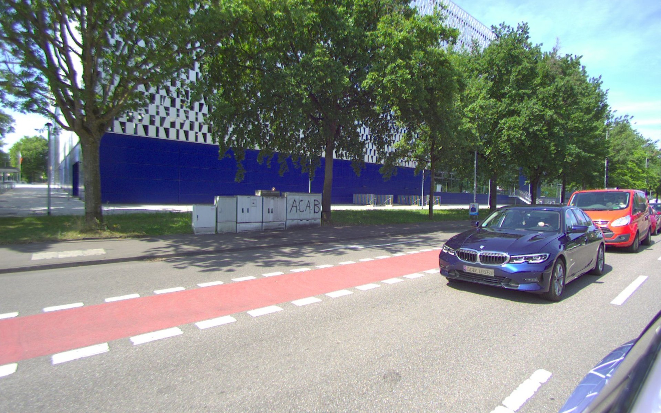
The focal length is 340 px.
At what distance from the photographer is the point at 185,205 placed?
2659 centimetres

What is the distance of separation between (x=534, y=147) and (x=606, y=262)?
2448 cm

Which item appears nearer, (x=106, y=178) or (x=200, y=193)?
(x=106, y=178)

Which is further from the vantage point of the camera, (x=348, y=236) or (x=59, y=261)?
(x=348, y=236)

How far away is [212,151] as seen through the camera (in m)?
28.0

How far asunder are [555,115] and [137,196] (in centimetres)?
3141

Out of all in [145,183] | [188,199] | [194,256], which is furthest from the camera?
[188,199]

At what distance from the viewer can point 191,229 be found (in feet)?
42.3

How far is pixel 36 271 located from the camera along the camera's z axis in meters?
7.35

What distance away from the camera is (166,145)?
84.4 feet

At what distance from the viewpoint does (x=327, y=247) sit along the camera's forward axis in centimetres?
1138

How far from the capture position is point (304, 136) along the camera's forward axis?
63.8 feet

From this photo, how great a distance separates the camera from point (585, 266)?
6121 millimetres

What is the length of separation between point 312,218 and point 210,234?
503cm

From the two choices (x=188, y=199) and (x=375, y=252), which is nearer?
(x=375, y=252)

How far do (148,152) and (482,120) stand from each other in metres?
23.7

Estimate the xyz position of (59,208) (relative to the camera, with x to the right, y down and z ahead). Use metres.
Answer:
(-15.66, 0.30, 20.10)

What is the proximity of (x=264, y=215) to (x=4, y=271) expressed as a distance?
28.1 ft

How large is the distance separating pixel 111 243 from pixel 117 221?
5.18m

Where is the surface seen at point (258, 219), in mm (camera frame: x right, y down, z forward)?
(-2864, 703, 14412)

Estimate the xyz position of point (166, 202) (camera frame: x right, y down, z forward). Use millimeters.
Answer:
(-12100, 2, 25828)

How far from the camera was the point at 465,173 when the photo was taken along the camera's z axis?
34.3m

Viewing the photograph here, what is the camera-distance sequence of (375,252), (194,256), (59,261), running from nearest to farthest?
(59,261)
(194,256)
(375,252)
